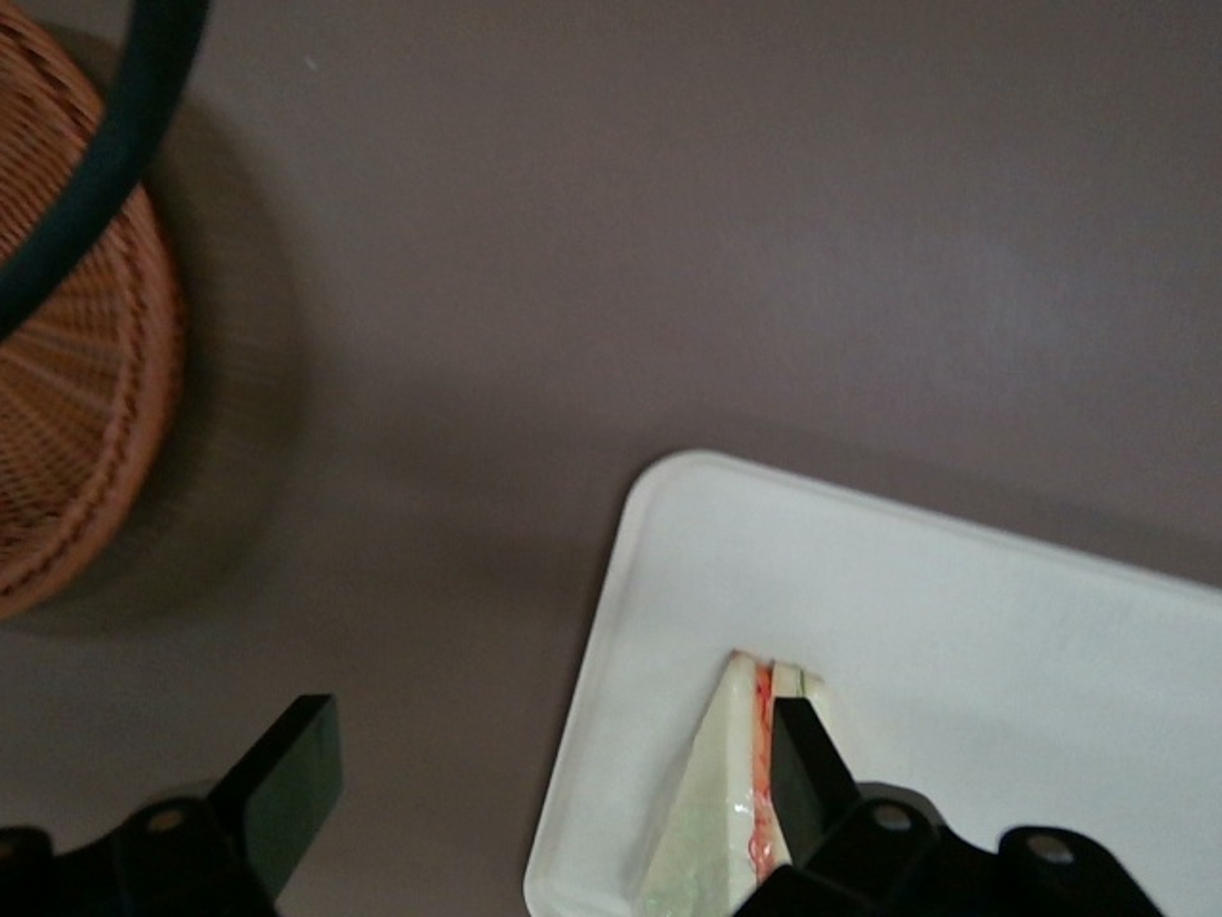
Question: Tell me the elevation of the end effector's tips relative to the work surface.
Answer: 18.5 centimeters

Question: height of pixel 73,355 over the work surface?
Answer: 1.9 centimeters

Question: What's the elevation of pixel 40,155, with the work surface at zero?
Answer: 1.6 centimeters

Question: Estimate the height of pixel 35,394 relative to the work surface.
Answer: 1.7 centimeters

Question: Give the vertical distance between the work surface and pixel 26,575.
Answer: 5.6 centimeters

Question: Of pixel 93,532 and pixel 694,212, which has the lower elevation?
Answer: pixel 694,212

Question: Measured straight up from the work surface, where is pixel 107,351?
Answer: 1.9 centimeters

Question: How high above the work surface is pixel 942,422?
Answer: 0.0 centimeters

